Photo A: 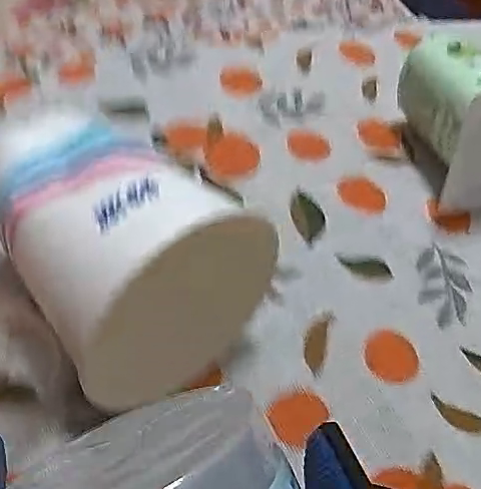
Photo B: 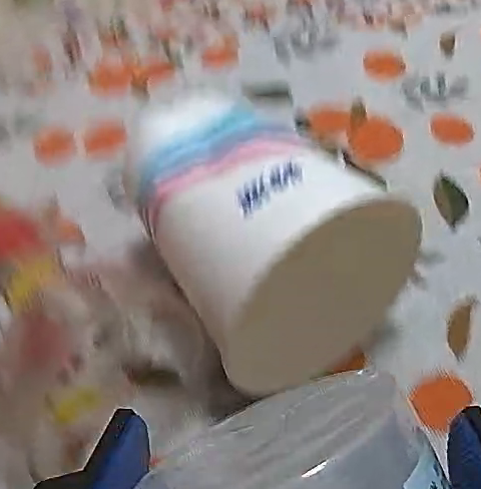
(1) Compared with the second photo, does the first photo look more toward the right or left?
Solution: right
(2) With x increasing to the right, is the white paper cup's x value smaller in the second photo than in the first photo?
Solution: no
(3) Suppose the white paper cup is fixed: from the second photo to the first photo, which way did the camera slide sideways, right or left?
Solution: right
